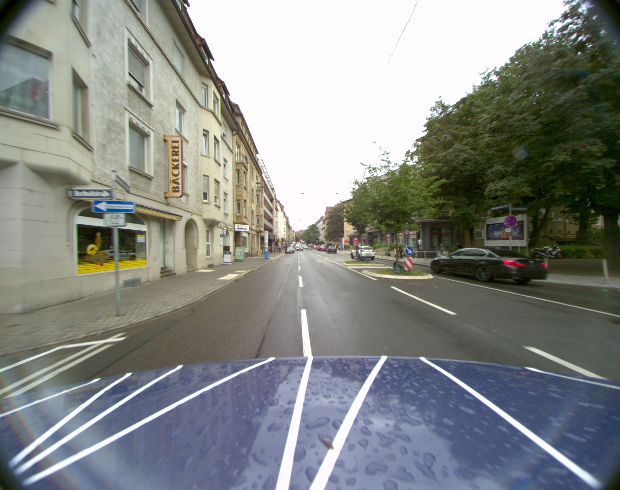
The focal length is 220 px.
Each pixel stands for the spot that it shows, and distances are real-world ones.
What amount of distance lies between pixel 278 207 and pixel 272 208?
13.5 meters

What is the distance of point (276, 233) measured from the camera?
60.4 metres

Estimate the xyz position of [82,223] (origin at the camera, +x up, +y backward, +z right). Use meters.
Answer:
(0.74, -6.67, -7.00)

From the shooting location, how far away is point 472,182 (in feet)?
52.2

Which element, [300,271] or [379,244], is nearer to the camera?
[300,271]

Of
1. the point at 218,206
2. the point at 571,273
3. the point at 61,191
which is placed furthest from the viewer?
the point at 218,206

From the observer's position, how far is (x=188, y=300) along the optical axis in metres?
7.29

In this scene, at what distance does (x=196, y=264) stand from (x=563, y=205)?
2007cm

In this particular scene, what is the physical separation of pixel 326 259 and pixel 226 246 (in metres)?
11.0

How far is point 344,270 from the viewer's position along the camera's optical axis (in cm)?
1413

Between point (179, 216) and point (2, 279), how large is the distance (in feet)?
23.9

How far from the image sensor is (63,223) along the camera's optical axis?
6.09 meters

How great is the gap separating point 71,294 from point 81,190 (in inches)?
122

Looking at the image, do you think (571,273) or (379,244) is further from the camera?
(379,244)

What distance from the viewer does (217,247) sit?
57.5 ft

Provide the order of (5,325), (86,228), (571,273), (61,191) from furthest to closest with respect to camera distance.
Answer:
(571,273) → (86,228) → (61,191) → (5,325)

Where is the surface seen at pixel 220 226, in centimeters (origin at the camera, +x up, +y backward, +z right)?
(171, -1798, -750)

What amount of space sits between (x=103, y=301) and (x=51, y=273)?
59.1 inches

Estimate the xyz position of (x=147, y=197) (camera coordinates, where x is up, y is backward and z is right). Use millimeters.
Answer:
(2153, -9430, -7097)

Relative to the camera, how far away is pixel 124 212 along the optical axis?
16.9 feet

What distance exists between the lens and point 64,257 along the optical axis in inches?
241

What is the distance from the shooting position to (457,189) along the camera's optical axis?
19292 mm

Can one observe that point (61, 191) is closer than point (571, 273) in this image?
Yes
